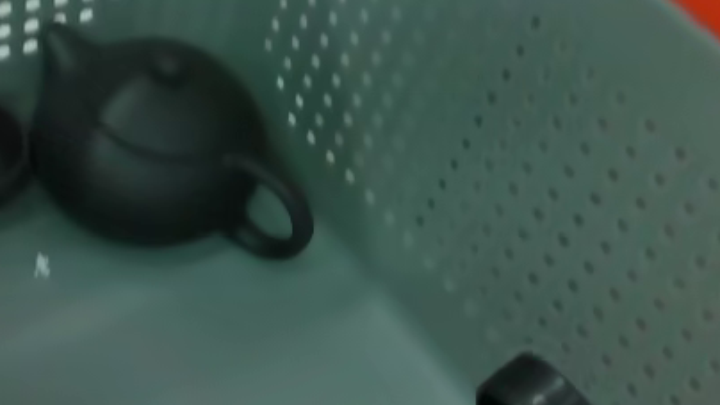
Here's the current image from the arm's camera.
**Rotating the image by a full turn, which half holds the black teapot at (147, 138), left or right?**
left

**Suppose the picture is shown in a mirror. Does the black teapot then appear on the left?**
no

